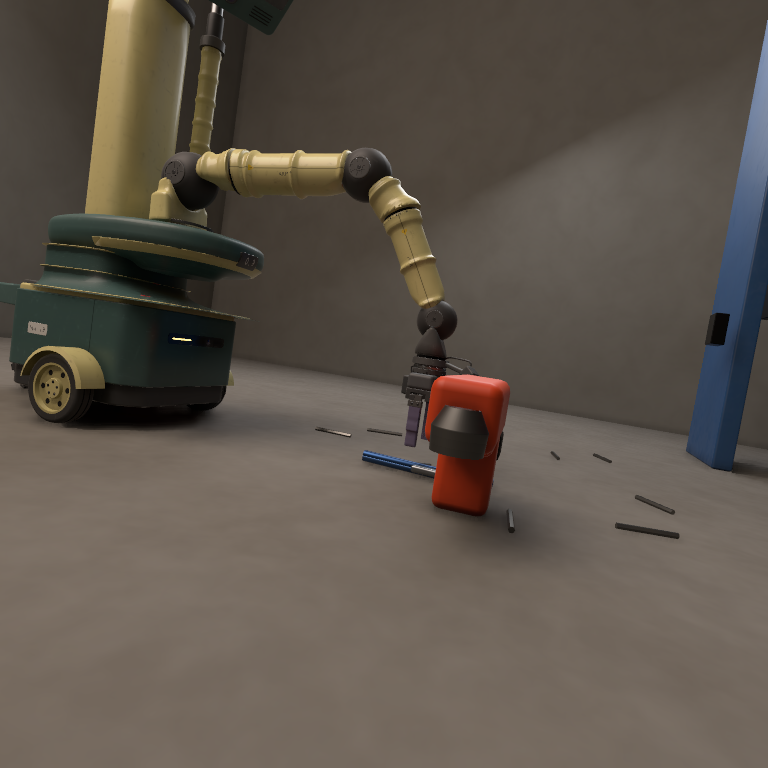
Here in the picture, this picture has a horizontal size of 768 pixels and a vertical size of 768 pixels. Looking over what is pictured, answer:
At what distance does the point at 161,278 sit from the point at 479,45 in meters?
3.145

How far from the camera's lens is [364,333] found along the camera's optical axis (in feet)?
12.097

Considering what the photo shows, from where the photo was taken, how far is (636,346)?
122.72 inches

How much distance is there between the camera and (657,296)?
307.8 centimetres

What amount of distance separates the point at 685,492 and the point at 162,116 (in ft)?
4.782

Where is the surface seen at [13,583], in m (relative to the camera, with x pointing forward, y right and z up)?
(0.419, -0.291, -0.157)

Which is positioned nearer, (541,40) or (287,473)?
(287,473)

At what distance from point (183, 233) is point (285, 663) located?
34.24 inches

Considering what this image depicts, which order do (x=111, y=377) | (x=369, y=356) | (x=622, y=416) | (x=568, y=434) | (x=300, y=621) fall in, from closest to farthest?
(x=300, y=621) < (x=111, y=377) < (x=568, y=434) < (x=622, y=416) < (x=369, y=356)

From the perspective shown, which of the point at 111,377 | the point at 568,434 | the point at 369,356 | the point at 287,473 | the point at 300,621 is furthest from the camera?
the point at 369,356

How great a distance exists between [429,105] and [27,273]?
2.596 metres

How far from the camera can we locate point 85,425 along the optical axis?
100.4cm

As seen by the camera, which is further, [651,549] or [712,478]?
[712,478]

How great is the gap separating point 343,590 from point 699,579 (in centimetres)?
47.0

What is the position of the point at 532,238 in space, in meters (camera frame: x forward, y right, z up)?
(3.307, 0.920, 0.902)

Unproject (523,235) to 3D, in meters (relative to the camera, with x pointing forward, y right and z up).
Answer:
(3.325, 0.869, 0.925)

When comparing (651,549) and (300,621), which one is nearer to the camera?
(300,621)

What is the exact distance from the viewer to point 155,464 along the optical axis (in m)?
0.814

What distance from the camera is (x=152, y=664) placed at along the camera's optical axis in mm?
348

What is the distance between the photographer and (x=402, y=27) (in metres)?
3.574

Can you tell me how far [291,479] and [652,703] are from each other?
0.577 m

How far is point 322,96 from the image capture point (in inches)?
148.66

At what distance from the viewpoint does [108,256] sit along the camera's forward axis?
1.059 m
